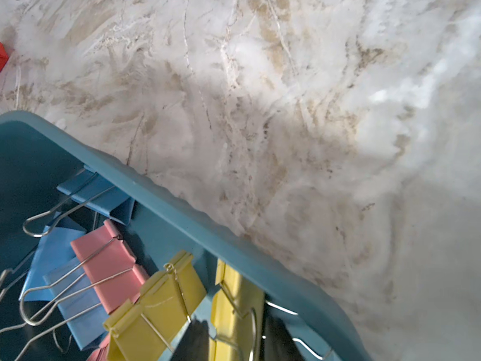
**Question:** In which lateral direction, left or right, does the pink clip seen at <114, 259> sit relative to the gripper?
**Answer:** Left.

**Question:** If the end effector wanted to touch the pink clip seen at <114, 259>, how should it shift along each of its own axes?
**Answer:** 3.0 inches to the left / 1.3 inches down / 2.7 inches forward.

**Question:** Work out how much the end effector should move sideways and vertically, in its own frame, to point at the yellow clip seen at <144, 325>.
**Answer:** 1.6 inches to the left / 0.8 inches down.

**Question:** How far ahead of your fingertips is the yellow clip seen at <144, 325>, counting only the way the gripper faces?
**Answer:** 0.7 inches.

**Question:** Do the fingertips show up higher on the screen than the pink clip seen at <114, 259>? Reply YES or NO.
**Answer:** NO.

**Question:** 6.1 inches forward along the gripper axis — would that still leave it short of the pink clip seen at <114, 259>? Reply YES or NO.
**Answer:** NO.

